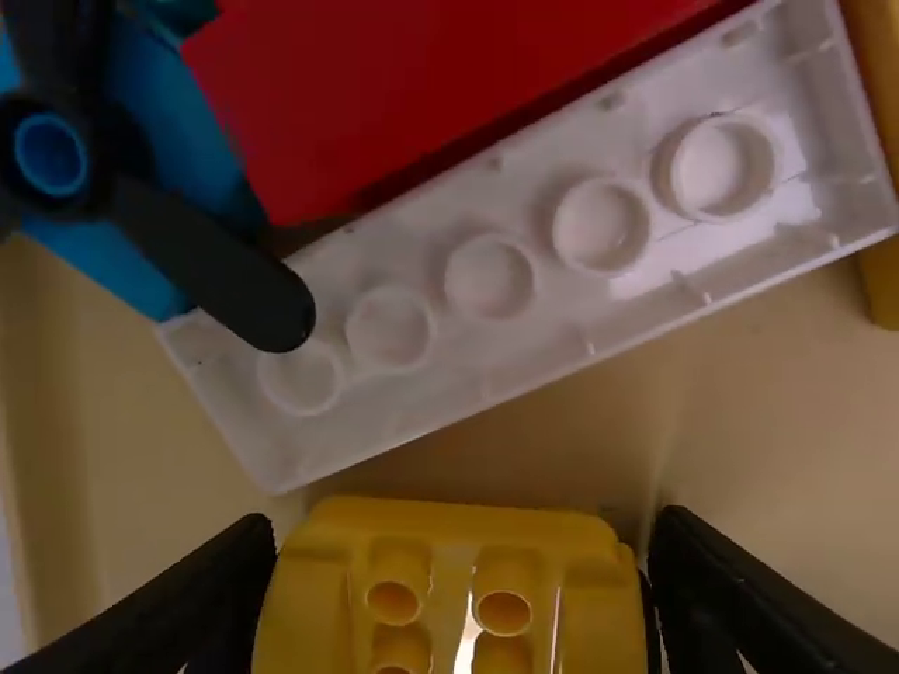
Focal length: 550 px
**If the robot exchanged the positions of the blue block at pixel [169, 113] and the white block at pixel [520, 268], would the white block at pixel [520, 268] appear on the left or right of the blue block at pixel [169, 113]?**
left

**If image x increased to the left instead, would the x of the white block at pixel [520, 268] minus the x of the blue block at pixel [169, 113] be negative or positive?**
negative

